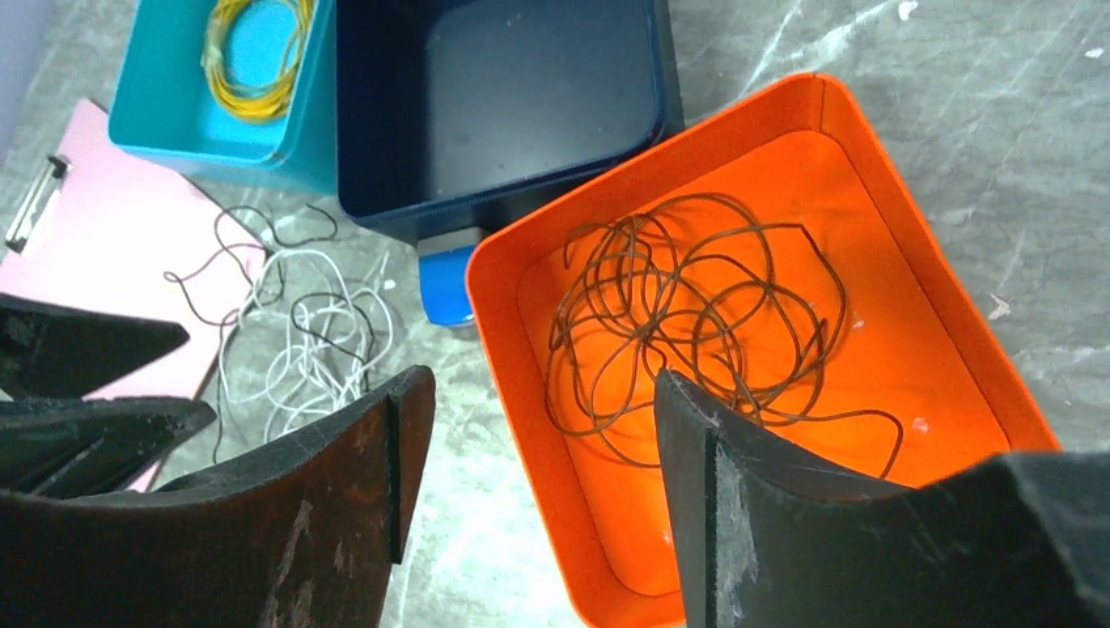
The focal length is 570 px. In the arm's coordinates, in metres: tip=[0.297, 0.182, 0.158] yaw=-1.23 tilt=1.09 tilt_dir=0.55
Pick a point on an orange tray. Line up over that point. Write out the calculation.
Orange tray: at (788, 153)
Where the gripper would land: (666, 396)
Error right in the image ~ 0.065 m
Error up in the image ~ 0.116 m
Image right, in the arm's axes = (cos(yaw), sin(yaw)) = (cos(-1.23), sin(-1.23)) = (0.334, -0.942)
Image up, in the arm's axes = (-sin(yaw), cos(yaw)) = (0.942, 0.334)
Move = error right * image right + error up * image up = 0.065 * (0.334, -0.942) + 0.116 * (0.942, 0.334) = (0.131, -0.022) m
Target = tip + move = (0.297, 0.182) + (0.131, -0.022) = (0.428, 0.160) m
Distance to move = sqrt(0.131**2 + (-0.022)**2) = 0.133 m
Lined up already (within 0.02 m)? 0.133 >= 0.02, so no
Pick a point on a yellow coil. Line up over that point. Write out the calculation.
Yellow coil: at (251, 104)
Where the gripper would land: (666, 396)
Error right in the image ~ -0.294 m
Error up in the image ~ 0.216 m
Image right, in the arm's axes = (cos(yaw), sin(yaw)) = (cos(-1.23), sin(-1.23)) = (0.334, -0.942)
Image up, in the arm's axes = (-sin(yaw), cos(yaw)) = (0.942, 0.334)
Move = error right * image right + error up * image up = -0.294 * (0.334, -0.942) + 0.216 * (0.942, 0.334) = (0.105, 0.349) m
Target = tip + move = (0.297, 0.182) + (0.105, 0.349) = (0.402, 0.531) m
Distance to move = sqrt(0.105**2 + 0.349**2) = 0.364 m
Lined up already (within 0.02 m)? 0.364 >= 0.02, so no
